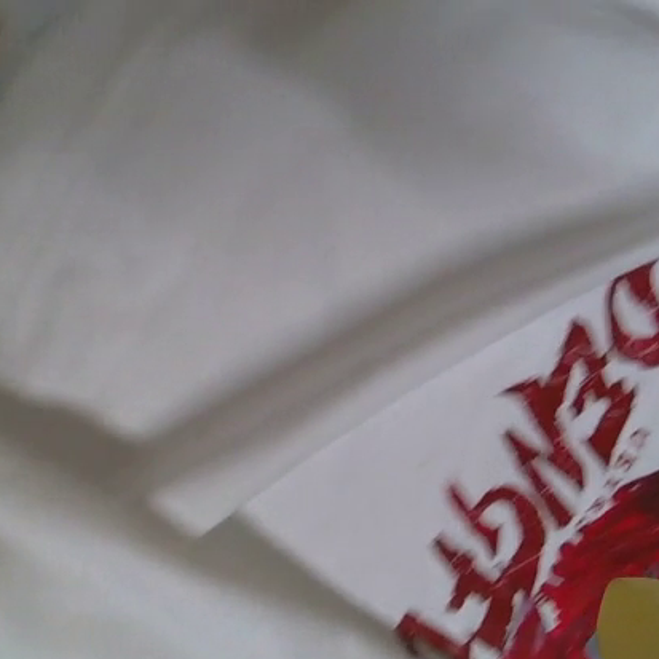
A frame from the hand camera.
Question: How far to go forward till I'm level with the red lettering at (653,350)? Roughly is fine. Write numbers in words.
Answer: Thirteen centimetres.

Question: Say whether the arm needs to shift left or right to align with the red lettering at (653,350).
Answer: Right.

